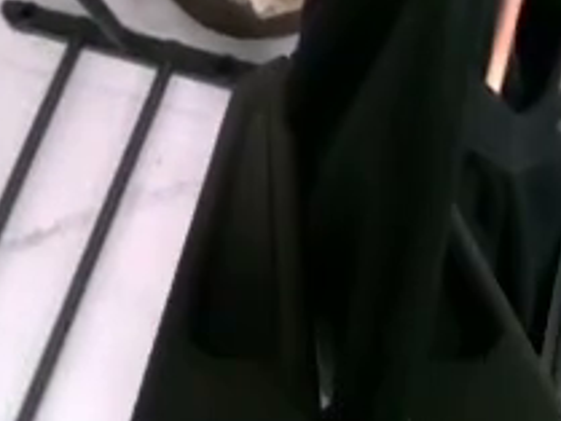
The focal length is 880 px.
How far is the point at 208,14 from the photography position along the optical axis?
113.2 centimetres

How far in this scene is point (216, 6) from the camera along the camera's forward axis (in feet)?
3.528

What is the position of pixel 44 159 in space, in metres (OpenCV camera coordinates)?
(-0.320, -0.070, 1.170)

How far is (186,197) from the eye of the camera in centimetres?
111.9

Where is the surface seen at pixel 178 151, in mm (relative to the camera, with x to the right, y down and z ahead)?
(-134, -79, 1142)

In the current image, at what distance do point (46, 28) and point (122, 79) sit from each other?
0.137 meters

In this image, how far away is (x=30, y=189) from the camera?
1161 millimetres

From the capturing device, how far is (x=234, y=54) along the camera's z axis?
116.0 centimetres

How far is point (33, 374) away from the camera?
1.094 meters

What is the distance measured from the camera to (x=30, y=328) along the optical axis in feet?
3.653

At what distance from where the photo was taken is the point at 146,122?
1.157 meters

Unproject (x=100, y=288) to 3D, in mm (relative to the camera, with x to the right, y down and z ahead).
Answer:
(-227, 96, 1109)

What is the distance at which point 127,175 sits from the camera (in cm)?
114.3
